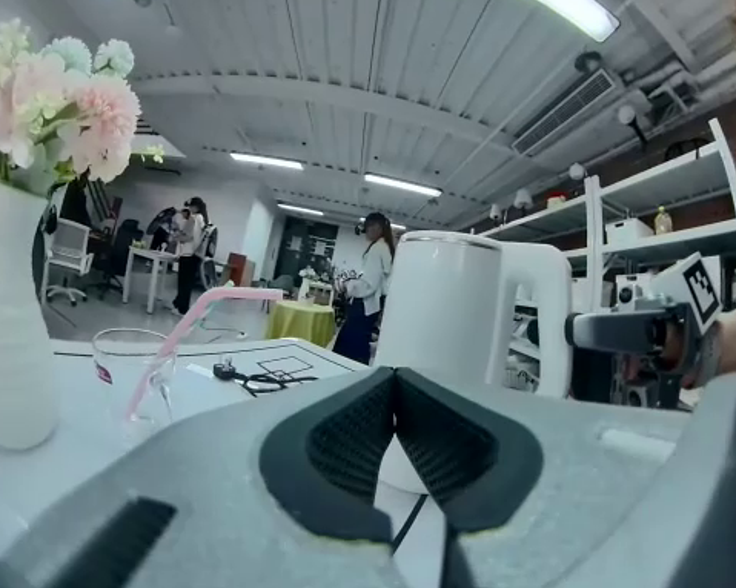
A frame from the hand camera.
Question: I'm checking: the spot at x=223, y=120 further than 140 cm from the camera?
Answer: Yep.

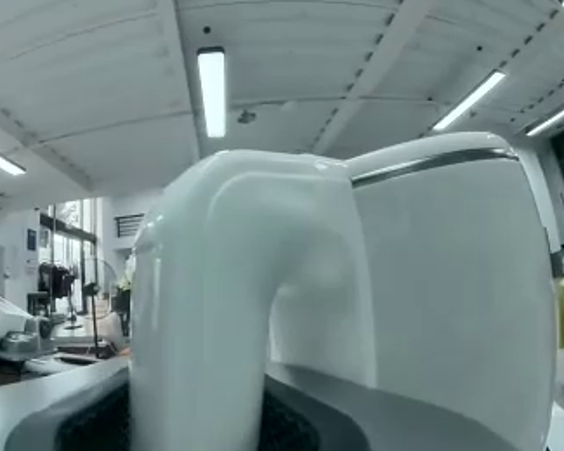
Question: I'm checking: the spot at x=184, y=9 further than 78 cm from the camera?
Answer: Yep.

